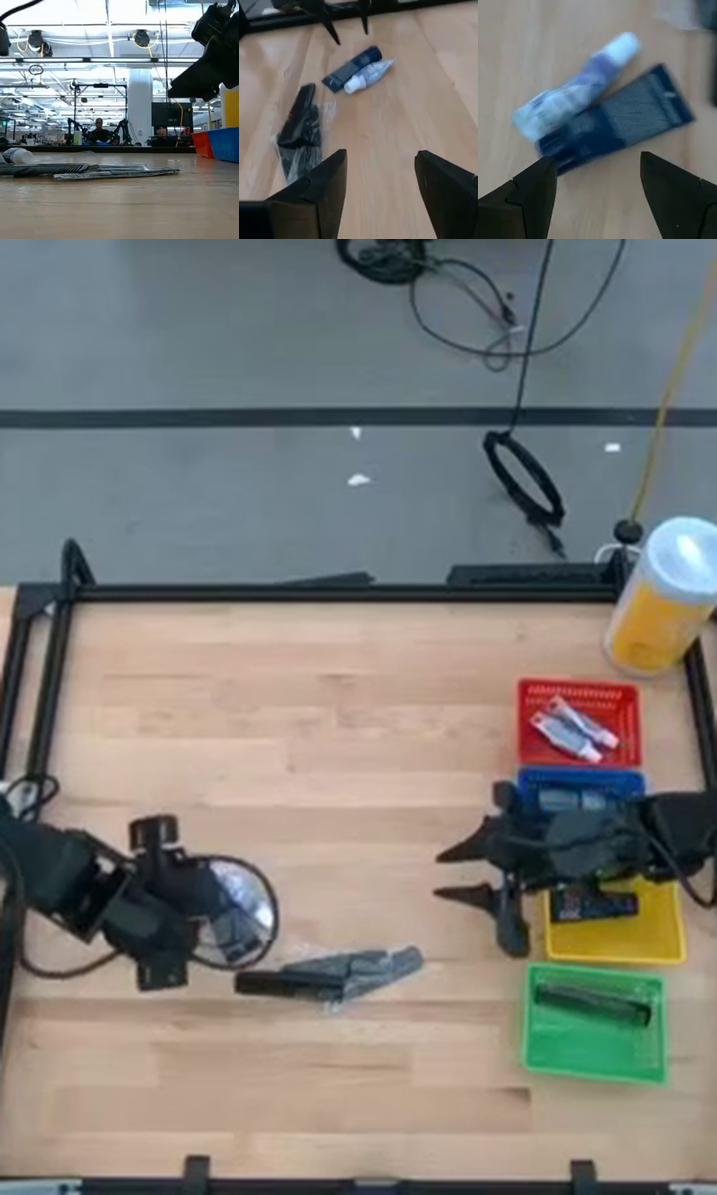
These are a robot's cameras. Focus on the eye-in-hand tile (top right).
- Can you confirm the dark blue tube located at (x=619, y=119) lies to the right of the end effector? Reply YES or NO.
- YES.
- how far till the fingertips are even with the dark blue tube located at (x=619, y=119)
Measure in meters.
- Something like 0.031 meters.
